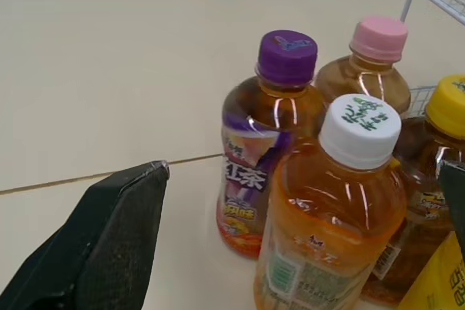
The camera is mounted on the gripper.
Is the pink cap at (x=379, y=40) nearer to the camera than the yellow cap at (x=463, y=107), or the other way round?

the yellow cap

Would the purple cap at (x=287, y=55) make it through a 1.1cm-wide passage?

no

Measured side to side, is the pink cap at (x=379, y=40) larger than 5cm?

no

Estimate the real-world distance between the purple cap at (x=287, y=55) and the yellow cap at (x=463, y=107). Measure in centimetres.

8.2cm

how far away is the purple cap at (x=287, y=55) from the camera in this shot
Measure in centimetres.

18.6cm

